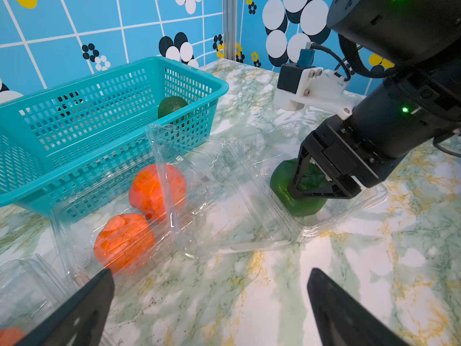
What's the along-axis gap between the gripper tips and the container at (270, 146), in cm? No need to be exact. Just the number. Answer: 30
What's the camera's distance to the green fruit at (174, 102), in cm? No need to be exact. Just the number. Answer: 38
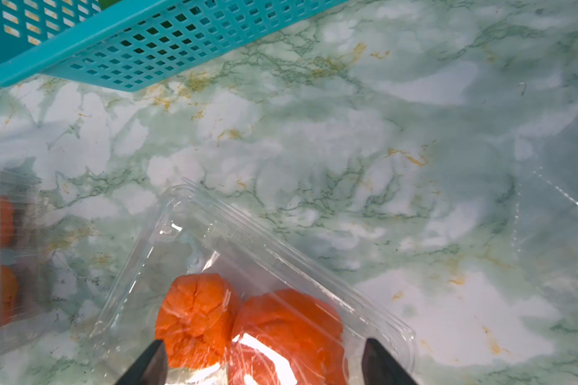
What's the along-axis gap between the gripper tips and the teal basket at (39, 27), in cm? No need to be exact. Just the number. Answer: 18
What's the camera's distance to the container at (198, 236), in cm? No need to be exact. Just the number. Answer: 24
